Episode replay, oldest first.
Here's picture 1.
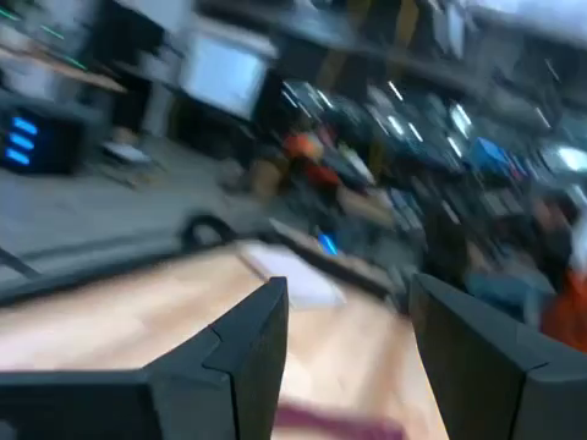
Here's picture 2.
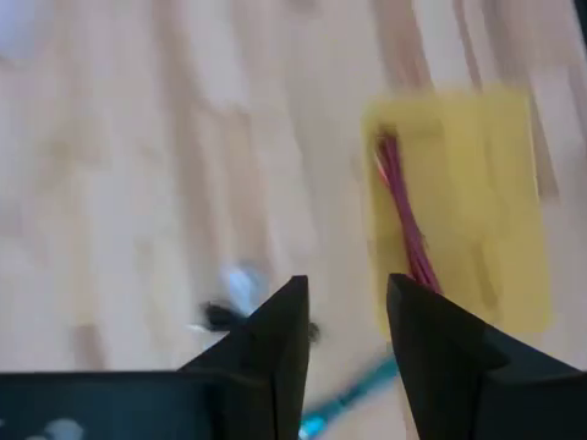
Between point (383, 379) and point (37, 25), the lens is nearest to point (383, 379).
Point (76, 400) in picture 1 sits 0.04m from the camera.
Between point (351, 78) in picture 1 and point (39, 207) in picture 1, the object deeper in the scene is point (351, 78) in picture 1.
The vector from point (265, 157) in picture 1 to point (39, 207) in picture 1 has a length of 2.64m.
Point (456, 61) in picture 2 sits 0.36m from the camera.
